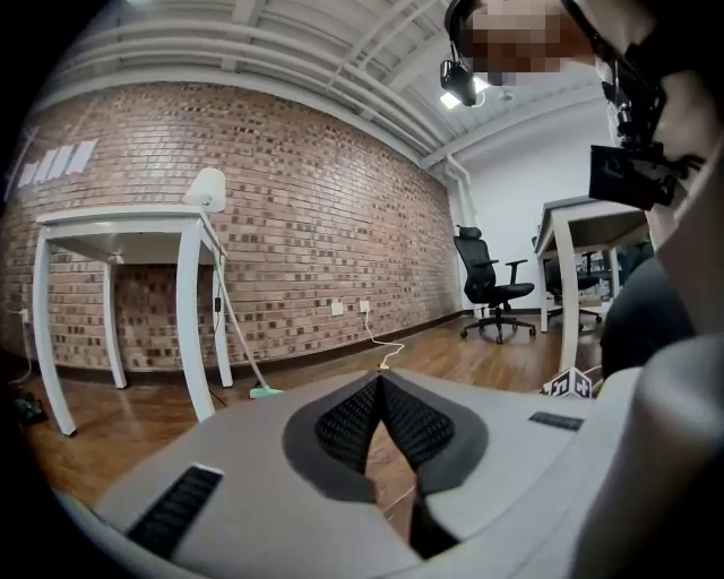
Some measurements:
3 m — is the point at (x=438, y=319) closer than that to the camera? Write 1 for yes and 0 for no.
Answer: 1
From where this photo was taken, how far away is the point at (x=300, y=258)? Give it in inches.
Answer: About 42.7 in.
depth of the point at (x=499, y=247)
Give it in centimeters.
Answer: Around 198.9 cm.
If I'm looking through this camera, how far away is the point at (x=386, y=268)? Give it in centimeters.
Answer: Approximately 156.0 cm.
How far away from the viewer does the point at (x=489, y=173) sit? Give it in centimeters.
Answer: 196.5 cm or so.
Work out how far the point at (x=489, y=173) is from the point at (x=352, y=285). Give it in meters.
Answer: It comes to 2.621 m.
